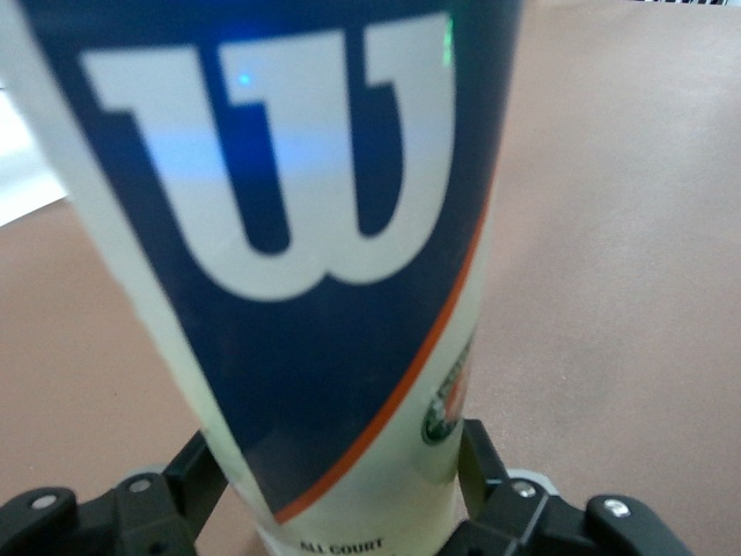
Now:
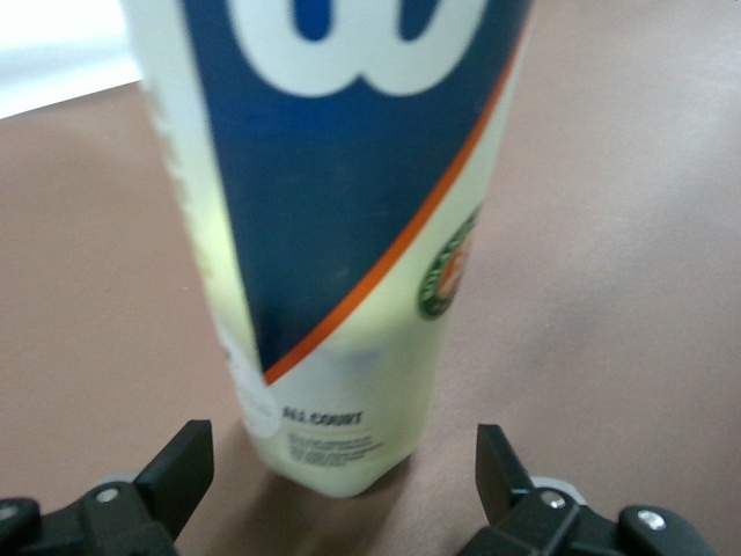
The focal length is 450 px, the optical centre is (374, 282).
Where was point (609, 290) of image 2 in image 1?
[623, 329]
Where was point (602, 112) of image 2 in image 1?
[590, 137]
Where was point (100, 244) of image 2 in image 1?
[105, 345]
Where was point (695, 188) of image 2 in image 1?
[696, 205]
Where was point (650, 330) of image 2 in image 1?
[672, 369]
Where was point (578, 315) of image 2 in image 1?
[595, 362]
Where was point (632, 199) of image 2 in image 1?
[633, 226]
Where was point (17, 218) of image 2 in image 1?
[24, 326]
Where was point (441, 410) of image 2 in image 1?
hidden
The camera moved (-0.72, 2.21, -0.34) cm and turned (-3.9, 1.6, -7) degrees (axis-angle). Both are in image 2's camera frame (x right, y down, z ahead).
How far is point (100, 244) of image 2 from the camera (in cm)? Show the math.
Match in image 1: (105, 345)
Lens distortion: small
Without the rotation = (105, 345) rotated by (3.9, -1.6, 7) degrees = (85, 281)
Shift in y = 281 - 244 = 37 px
Pixels from centre = 281 - 282 = -1 px
Depth = (focal length * move down - pixels from centre * move ahead) / shift = (450 * 2.21 - (-1) * (-0.34)) / 37 = (994.5 - 0.34) / 37 = 994.16 / 37 = 26.9 cm
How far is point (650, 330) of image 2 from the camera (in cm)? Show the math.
Match in image 1: (672, 369)
Lens distortion: small
Without the rotation = (672, 369) rotated by (3.9, -1.6, 7) degrees = (640, 370)
Shift in y = 370 - 330 = 40 px
Pixels from centre = 370 - 282 = 88 px
Depth = (focal length * move down - pixels from centre * move ahead) / shift = (450 * 2.21 - 88 * (-0.34)) / 40 = (994.5 - (-29.92)) / 40 = 1024.42 / 40 = 25.6 cm
